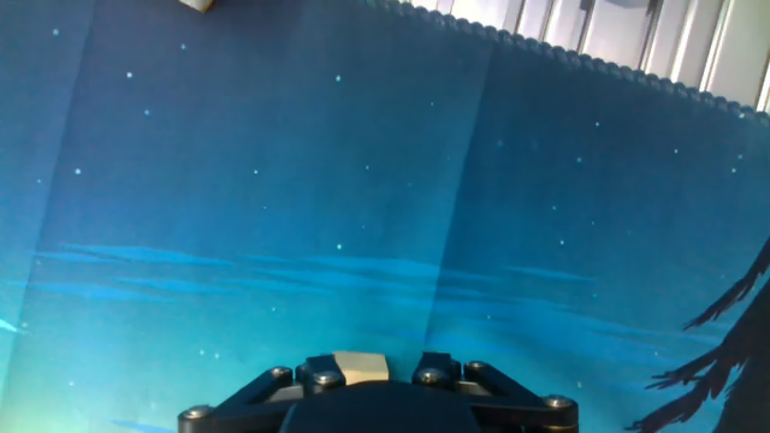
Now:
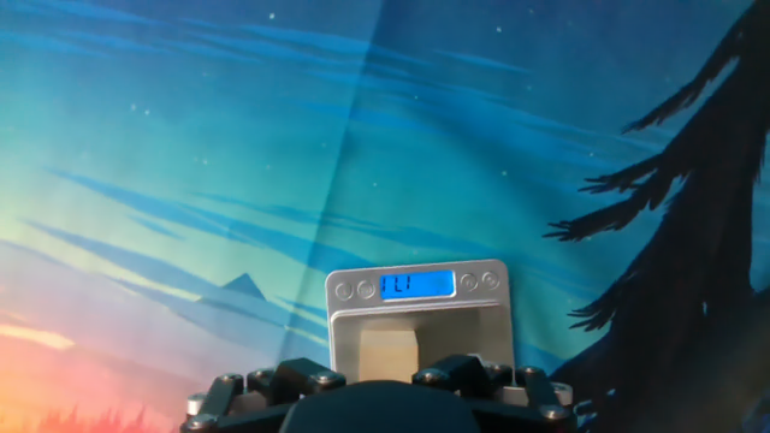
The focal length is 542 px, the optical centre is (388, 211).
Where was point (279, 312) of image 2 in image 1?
out of view
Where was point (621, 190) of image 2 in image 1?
[684, 383]
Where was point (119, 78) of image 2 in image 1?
[186, 322]
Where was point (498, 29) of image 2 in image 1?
[561, 242]
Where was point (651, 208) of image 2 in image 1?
[713, 397]
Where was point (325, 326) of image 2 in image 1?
out of view
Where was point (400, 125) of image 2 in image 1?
[473, 342]
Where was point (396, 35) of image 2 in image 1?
[464, 255]
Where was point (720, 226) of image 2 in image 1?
out of view
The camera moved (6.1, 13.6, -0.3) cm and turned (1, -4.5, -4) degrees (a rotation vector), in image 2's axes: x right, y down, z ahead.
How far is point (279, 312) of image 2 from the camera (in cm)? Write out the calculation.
Same point in image 1: out of view, so can't triangulate
Estimated depth ≈ 32.1 cm
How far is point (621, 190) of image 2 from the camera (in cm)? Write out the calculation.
Same point in image 1: (684, 383)
Lens distortion: small
Without the rotation = (684, 383) rotated by (-1, 4.5, 4) degrees = (730, 425)
Shift in y = 425 − 190 = 235 px
Pixels from centre = 425 − 211 = 214 px
Depth = (focal length × move down − pixels from centre × move ahead) / shift = (542 × 13.6 − 214 × (-0.3)) / 235 = (7371.2 − (-64.2)) / 235 = 7435.4 / 235 = 31.6 cm
